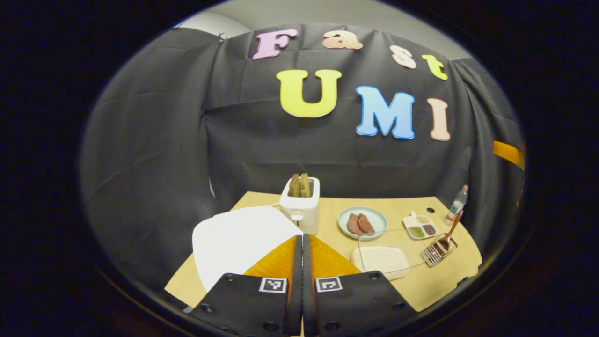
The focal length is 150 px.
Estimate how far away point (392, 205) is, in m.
0.715
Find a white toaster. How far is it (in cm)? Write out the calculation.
Pixel: (300, 201)
Endpoints: (278, 203), (318, 206)
Size in the image = sqrt((318 - 278)**2 + (206 - 203)**2) = 40 px
Actual size ~ 13.8 cm
Depth = focal length * actual size / size in the image = 150 * 13.8 / 40 = 51.8 cm
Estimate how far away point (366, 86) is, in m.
0.651
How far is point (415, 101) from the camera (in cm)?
60.5
